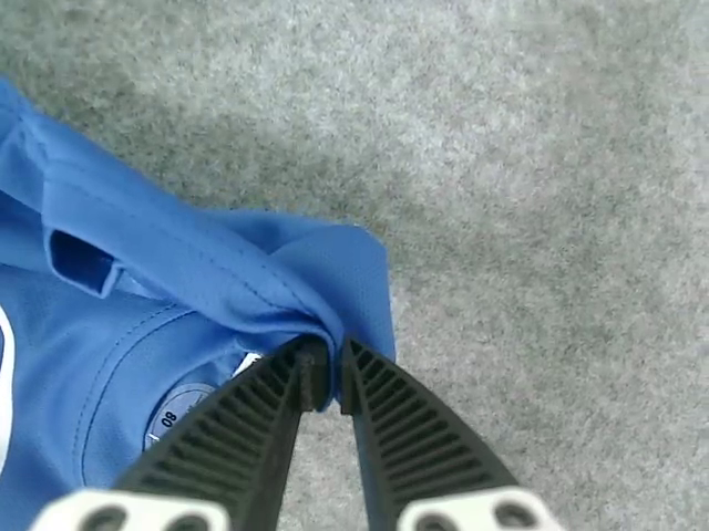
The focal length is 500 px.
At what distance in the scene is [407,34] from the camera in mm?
185

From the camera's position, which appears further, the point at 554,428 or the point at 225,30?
the point at 554,428

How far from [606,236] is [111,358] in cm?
19.2

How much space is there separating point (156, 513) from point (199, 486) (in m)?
0.010

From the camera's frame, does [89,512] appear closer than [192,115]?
Yes

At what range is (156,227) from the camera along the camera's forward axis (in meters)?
0.127

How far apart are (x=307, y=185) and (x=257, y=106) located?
3.3 cm

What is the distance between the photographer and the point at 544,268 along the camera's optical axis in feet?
0.670

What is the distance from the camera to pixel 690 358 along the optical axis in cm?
21.9

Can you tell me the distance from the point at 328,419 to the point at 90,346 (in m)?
0.091

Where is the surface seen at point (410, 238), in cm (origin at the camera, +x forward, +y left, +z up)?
(19.6, -1.8, 1.1)

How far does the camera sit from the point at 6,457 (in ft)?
0.535

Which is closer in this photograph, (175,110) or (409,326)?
(175,110)

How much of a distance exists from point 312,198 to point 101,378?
0.095 metres

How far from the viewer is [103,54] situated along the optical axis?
0.564ft

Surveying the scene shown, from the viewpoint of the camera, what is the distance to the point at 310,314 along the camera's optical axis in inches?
5.31

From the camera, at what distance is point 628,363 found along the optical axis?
0.705ft

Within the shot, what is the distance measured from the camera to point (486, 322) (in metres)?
0.204

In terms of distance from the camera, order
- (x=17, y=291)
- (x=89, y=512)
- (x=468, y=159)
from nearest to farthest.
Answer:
1. (x=89, y=512)
2. (x=17, y=291)
3. (x=468, y=159)

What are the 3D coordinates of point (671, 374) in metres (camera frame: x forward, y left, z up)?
(0.218, -0.134, -0.047)

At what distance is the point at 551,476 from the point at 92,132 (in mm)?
227

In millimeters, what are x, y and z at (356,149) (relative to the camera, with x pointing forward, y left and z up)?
(188, 3, 44)

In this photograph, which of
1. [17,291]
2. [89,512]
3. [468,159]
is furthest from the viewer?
[468,159]
